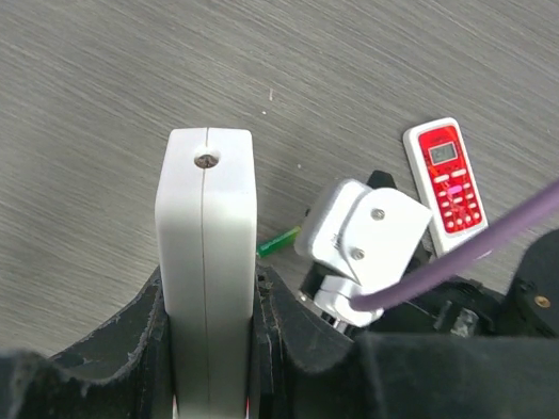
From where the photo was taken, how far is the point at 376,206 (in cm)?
20.7

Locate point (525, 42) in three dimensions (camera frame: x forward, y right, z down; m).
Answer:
(0.498, 0.247, -0.170)

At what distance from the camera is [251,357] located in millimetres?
113

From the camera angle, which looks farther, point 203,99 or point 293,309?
point 203,99

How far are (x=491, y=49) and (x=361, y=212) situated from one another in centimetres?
36.6

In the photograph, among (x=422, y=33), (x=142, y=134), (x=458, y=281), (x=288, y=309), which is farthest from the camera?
(x=422, y=33)

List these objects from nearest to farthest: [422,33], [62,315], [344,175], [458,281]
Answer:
[458,281] < [62,315] < [344,175] < [422,33]

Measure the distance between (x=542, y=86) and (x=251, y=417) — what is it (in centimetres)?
50.6

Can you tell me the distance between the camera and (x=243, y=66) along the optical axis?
402 mm

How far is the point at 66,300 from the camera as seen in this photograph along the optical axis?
34.3 cm

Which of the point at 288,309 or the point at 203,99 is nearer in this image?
the point at 288,309

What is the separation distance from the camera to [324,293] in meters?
0.198

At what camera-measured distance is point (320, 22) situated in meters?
0.428

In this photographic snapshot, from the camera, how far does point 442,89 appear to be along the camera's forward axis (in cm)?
46.3

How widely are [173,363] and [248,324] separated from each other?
0.070ft

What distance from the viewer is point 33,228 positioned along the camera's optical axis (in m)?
0.338

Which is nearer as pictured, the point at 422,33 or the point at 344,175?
the point at 344,175

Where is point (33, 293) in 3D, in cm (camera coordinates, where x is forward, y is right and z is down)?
(33.5, -19.0, 6.5)

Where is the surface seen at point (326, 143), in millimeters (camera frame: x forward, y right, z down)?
(421, 41, -59)

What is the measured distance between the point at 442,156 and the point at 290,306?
14.50 inches

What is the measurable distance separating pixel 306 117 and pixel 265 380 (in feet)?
1.151

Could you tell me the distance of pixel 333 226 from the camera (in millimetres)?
204

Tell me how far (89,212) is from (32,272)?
0.207 feet
